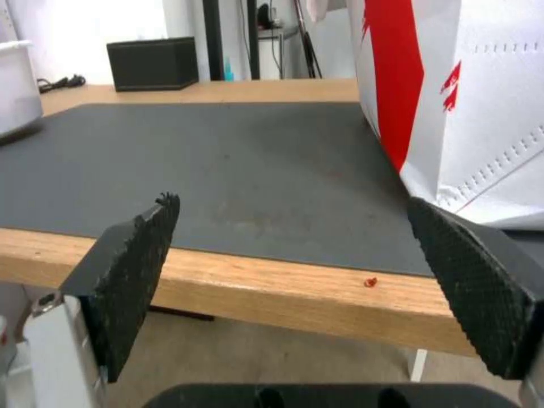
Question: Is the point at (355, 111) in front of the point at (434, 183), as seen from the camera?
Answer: No.

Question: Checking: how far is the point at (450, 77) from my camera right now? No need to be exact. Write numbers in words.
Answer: One hundred seventy-six millimetres.

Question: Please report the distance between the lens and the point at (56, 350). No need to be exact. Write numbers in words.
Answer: Sixty-one millimetres.

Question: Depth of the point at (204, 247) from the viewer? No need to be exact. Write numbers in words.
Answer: Two hundred twenty millimetres.

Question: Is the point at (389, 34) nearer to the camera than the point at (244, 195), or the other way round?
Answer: The point at (389, 34).

